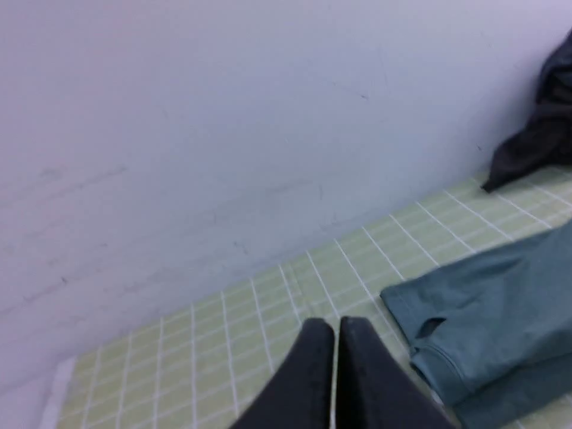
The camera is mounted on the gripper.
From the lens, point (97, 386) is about 728mm away.
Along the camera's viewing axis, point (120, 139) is 742mm out.
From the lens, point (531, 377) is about 433mm away.
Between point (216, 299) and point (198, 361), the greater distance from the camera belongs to point (216, 299).
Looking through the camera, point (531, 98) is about 839mm away.
